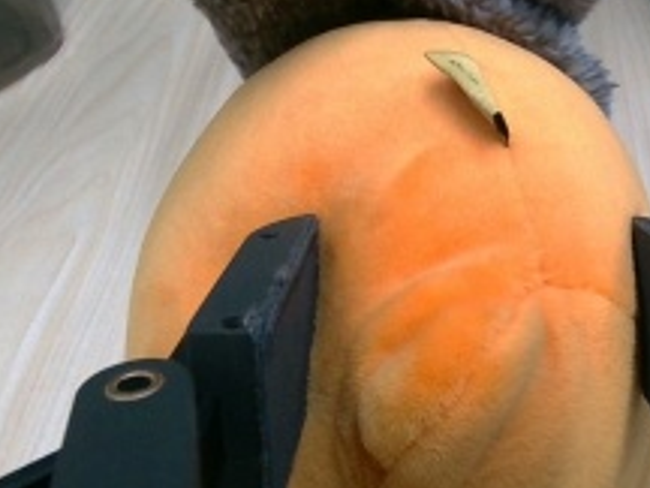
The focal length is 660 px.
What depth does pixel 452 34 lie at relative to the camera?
0.11m

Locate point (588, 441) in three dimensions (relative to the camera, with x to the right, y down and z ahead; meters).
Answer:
(0.034, 0.025, 0.081)

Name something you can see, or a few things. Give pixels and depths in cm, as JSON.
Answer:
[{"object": "orange plush toy", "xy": [440, 314], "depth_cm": 8.2}, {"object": "small tan tag", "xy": [464, 82], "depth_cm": 9.2}]

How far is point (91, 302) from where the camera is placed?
235 mm

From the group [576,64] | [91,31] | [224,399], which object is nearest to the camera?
[224,399]

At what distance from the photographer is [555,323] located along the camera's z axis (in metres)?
0.08

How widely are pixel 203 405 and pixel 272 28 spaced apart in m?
0.10

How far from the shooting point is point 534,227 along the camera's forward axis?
86 millimetres

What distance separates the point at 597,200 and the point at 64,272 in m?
0.20

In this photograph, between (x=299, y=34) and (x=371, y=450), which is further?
(x=299, y=34)

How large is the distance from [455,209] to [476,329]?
1.7cm

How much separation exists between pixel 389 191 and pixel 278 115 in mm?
23

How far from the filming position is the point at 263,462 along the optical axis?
0.239 ft

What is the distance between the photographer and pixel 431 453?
80mm

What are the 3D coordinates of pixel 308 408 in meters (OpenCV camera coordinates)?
(-0.002, 0.022, 0.091)

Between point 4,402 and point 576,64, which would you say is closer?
point 576,64

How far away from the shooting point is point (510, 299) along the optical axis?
82mm

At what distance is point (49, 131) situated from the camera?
0.30 meters
